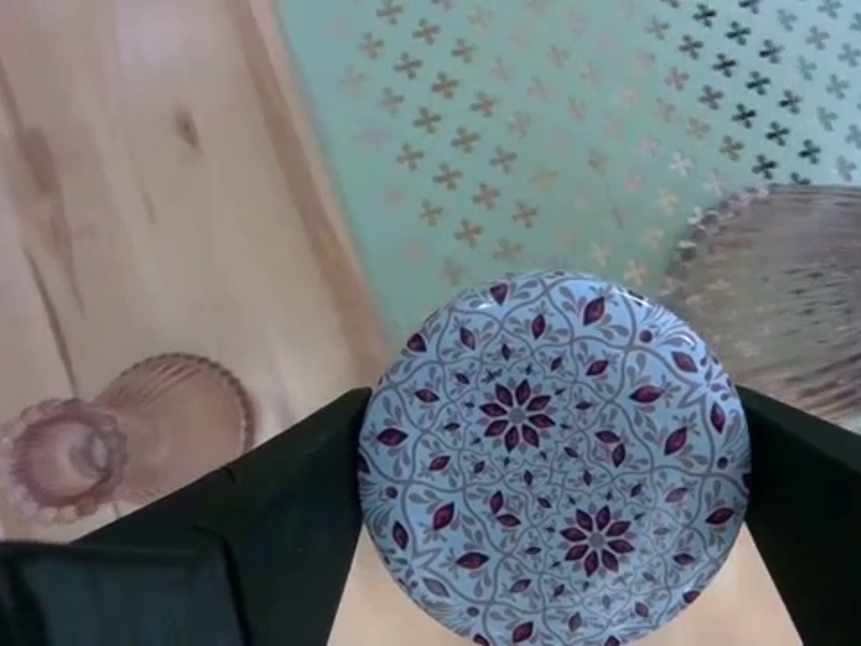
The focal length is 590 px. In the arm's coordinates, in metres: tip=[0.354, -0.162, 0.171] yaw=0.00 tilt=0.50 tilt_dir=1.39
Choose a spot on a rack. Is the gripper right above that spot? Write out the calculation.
Rack: at (652, 126)
Going straight down, the gripper lands at: (562, 423)
Error right in the picture ≈ 0.035 m
Error up in the picture ≈ 0.082 m
Picture right, in the arm's axes = (cos(yaw), sin(yaw)) = (cos(0.00), sin(0.00)) = (1.000, 0.000)
Picture up, in the arm's axes = (-sin(yaw), cos(yaw)) = (0.000, 1.000)
Move = error right * picture right + error up * picture up = 0.035 * (1.000, 0.000) + 0.082 * (0.000, 1.000) = (0.035, 0.082) m
Goal = tip + move = (0.354, -0.162) + (0.035, 0.082) = (0.389, -0.080) m
Length of the move = sqrt(0.035^2 + 0.082^2) = 0.089 m
Lined up (within 0.02 m)? 0.089 >= 0.02, so no
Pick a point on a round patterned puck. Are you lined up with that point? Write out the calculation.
Round patterned puck: at (553, 460)
Going straight down, the gripper lands at: (562, 423)
Error right in the picture ≈ -0.006 m
Error up in the picture ≈ -0.005 m
Picture right, in the arm's axes = (cos(yaw), sin(yaw)) = (cos(0.00), sin(0.00)) = (1.000, 0.000)
Picture up, in the arm's axes = (-sin(yaw), cos(yaw)) = (0.000, 1.000)
Move = error right * picture right + error up * picture up = -0.006 * (1.000, 0.000) + (-0.005) * (0.000, 1.000) = (-0.006, -0.005) m
Goal = tip + move = (0.354, -0.162) + (-0.006, -0.005) = (0.348, -0.167) m
Length of the move = sqrt((-0.006)^2 + (-0.005)^2) = 0.008 m
Lined up (within 0.02 m)? 0.008 < 0.02, so yes
